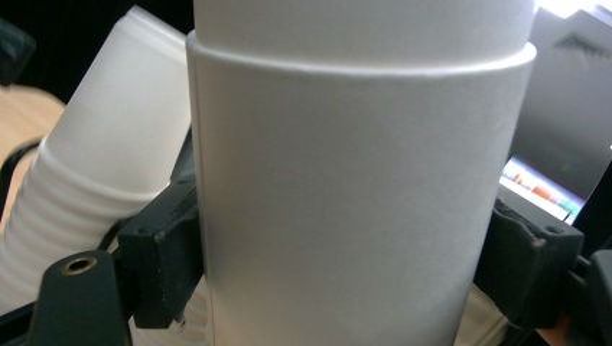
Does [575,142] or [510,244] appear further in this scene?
[575,142]

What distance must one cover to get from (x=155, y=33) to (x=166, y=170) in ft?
0.305

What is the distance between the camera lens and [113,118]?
19.4 centimetres

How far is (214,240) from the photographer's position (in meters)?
0.064

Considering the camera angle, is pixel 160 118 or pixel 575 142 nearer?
pixel 160 118

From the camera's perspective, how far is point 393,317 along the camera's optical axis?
0.206 ft

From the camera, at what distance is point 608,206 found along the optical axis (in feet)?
3.436

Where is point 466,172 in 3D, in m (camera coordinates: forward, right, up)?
(0.053, 0.027, 0.000)

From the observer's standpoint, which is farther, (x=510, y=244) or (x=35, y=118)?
(x=35, y=118)

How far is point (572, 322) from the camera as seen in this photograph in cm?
6.6

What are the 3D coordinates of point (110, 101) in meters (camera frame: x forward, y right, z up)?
(0.193, -0.120, 0.044)

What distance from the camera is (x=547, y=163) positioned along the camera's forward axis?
8.355 ft

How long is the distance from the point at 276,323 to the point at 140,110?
18.0cm

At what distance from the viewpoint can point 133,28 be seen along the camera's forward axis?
19.0cm

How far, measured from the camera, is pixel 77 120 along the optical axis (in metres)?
0.196

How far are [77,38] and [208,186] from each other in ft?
4.815

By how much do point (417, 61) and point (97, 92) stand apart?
212mm

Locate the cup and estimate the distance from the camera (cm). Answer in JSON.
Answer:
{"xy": [347, 201], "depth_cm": 5.0}
